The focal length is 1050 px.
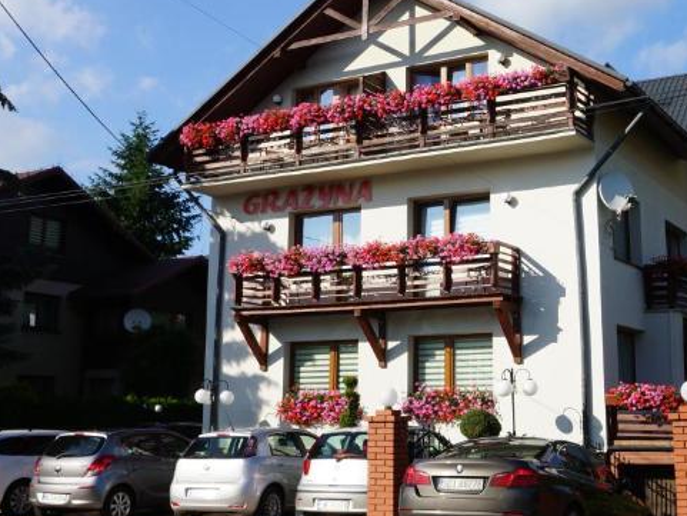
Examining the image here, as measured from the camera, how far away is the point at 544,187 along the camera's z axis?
2089 cm

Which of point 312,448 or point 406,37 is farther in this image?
point 406,37

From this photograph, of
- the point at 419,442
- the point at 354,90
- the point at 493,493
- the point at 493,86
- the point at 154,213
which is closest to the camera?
the point at 493,493

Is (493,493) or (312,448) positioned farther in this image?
(312,448)

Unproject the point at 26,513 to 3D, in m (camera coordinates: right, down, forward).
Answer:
(-5.70, 4.61, 20.17)

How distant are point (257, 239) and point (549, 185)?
754 centimetres

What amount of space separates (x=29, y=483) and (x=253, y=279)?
6344mm

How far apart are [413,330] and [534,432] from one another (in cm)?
348

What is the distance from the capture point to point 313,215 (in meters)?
24.7

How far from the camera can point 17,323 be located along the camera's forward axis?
35191 mm

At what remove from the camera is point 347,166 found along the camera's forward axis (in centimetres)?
2276

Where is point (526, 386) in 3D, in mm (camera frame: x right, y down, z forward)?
(3417, 2397, 19588)

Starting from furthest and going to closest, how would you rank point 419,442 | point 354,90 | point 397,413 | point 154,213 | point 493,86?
point 154,213, point 354,90, point 493,86, point 419,442, point 397,413

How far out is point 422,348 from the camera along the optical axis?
22.3 meters

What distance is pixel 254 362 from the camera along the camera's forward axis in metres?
24.6

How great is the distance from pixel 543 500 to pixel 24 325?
89.5ft

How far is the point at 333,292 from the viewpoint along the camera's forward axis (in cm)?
2242

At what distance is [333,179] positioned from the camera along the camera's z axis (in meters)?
23.9

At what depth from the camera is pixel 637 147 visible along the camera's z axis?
74.8ft

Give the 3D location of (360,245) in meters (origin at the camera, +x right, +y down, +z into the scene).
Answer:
(0.38, -0.28, 22.63)

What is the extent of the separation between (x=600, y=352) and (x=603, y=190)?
123 inches

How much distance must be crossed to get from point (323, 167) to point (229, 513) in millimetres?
8467
